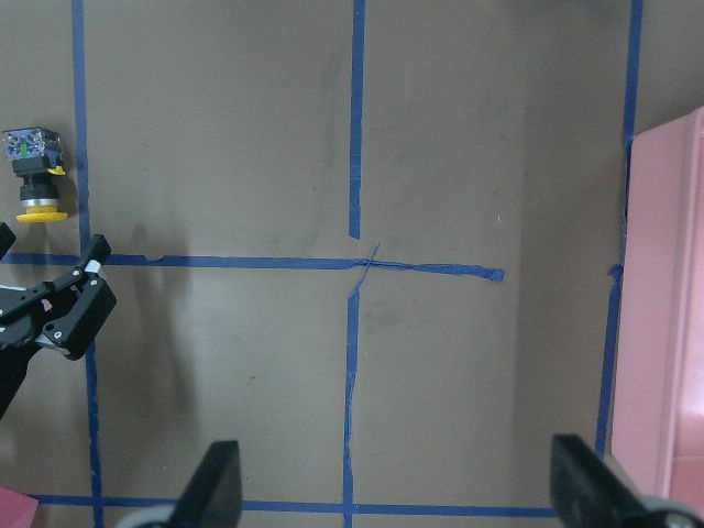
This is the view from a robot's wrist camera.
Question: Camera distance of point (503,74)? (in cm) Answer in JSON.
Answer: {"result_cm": 43.7}

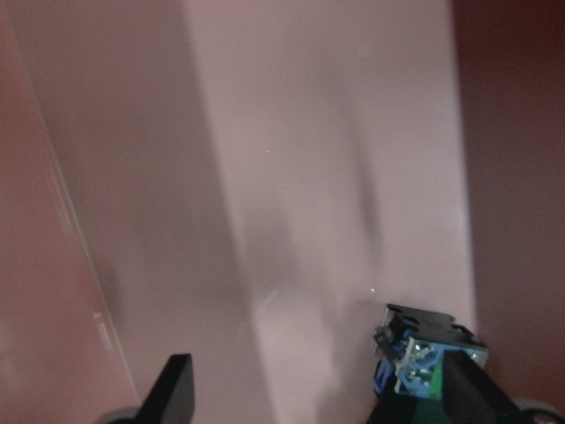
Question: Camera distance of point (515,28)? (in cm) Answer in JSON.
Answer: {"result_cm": 15.6}

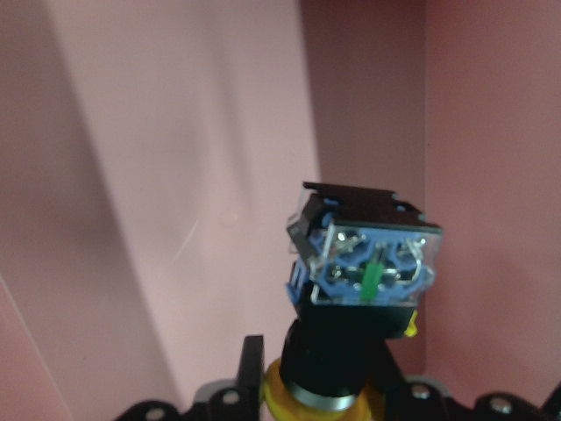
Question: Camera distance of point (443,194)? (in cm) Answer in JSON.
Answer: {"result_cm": 21.0}

